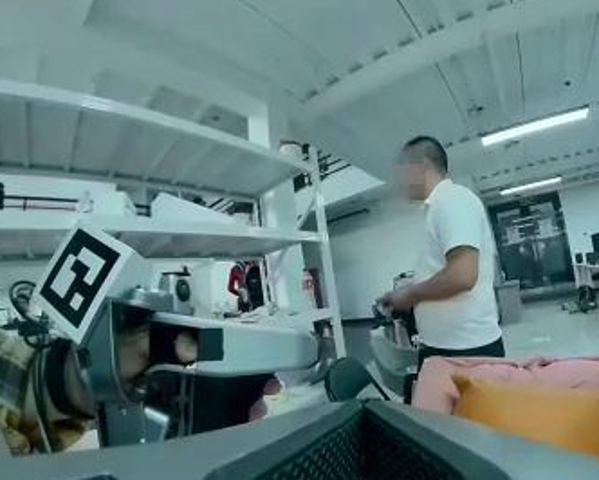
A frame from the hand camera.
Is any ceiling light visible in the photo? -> Yes, a ceiling light is visible.
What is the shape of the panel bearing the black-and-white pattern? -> Roughly square
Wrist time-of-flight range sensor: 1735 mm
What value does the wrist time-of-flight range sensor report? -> The wrist time-of-flight range sensor reports 1735 mm.
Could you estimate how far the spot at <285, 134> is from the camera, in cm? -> 222.2
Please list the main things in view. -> Man, metal shelving, black-and-white marker, pink item, orange cushion-like item, ceiling lights
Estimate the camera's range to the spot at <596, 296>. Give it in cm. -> 288.9
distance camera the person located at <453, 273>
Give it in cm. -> 73.4
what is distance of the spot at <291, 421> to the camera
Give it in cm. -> 8.6
